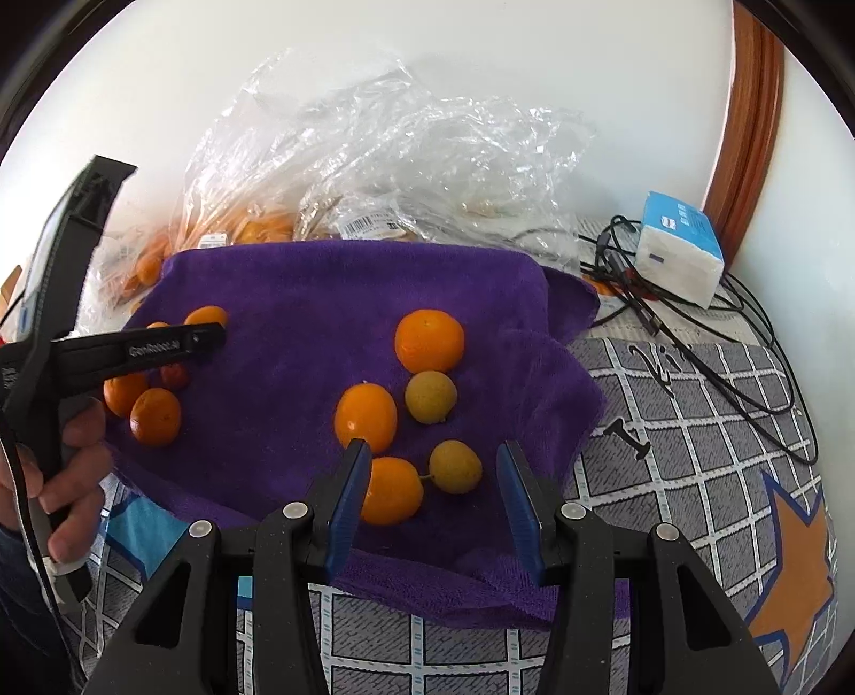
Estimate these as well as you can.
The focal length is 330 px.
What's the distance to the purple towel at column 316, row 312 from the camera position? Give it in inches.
9.1
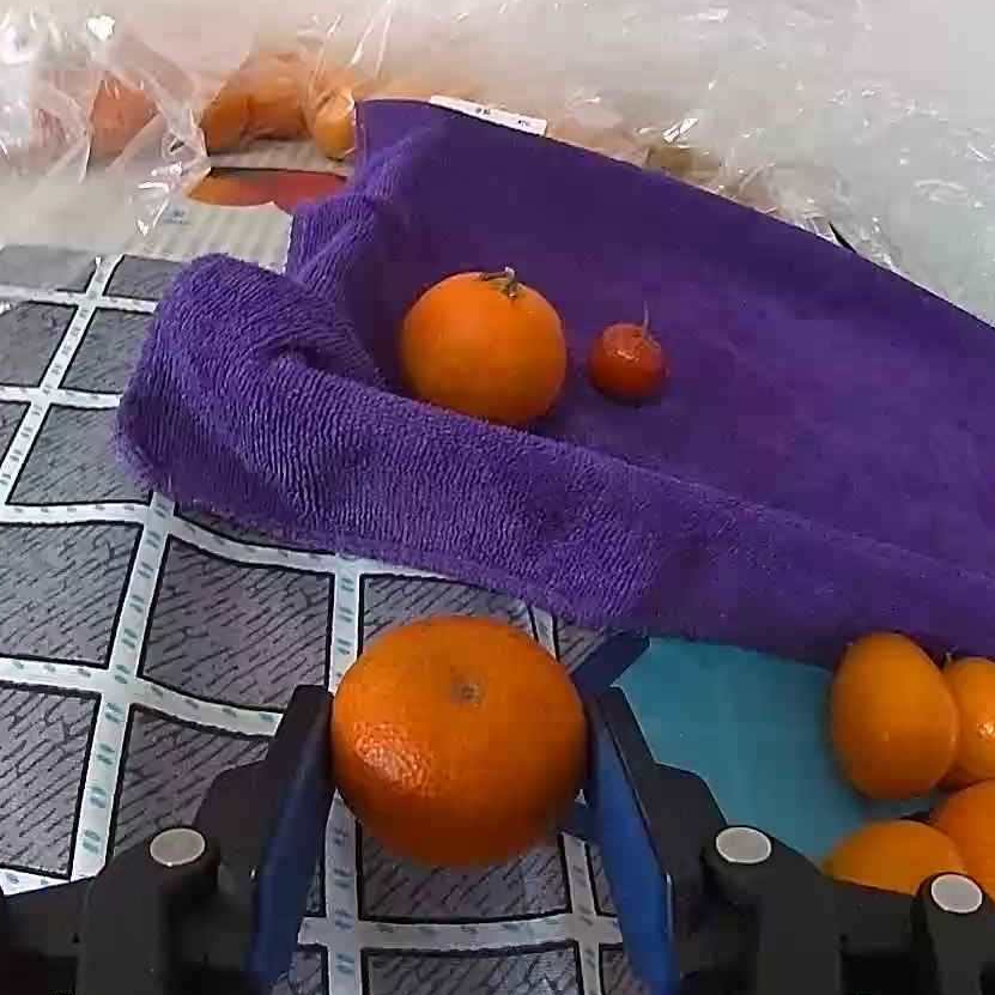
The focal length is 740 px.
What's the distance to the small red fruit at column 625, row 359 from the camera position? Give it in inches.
8.1
